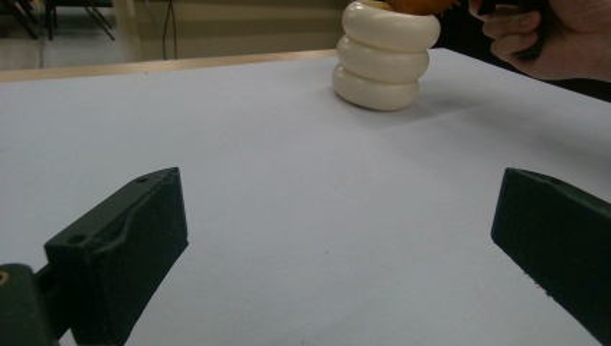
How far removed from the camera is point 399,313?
15.6 centimetres

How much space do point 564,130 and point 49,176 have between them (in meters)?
0.52

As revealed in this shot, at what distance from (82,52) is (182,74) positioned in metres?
2.85

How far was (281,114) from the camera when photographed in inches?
12.58

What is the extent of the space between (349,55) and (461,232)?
0.711ft

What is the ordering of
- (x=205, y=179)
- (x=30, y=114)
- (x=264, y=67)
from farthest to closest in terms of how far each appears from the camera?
(x=264, y=67), (x=30, y=114), (x=205, y=179)

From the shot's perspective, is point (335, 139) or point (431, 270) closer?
point (431, 270)

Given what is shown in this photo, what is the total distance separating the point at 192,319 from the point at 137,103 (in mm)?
236

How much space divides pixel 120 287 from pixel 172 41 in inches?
63.36

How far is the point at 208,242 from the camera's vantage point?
177mm

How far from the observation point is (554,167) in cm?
29.7

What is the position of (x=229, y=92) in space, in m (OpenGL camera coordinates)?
(-0.084, 0.089, -0.347)

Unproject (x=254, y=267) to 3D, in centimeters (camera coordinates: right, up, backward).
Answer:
(-2.8, -5.1, -16.8)

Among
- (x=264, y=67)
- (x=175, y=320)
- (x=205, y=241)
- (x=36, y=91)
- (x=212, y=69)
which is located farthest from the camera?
(x=264, y=67)

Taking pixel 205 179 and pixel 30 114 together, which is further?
pixel 30 114

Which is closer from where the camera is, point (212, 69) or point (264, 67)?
point (212, 69)

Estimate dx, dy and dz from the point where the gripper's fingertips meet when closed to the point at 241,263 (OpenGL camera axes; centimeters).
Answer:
(-4.5, -4.7, -5.7)

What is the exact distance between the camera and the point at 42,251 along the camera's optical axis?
157mm

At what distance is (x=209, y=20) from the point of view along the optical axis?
4.733 ft

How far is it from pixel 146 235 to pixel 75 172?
7.19 inches

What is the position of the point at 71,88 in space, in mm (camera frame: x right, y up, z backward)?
(-232, 84, -307)

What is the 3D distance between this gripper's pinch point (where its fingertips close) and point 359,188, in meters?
0.13

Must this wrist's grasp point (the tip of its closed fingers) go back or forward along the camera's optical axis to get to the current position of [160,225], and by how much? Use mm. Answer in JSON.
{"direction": "back", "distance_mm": 34}

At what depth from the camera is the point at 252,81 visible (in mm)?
382

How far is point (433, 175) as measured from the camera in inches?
10.32

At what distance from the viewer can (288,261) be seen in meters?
0.17

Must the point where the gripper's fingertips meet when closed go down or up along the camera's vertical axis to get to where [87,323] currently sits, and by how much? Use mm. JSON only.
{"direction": "down", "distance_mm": 27}
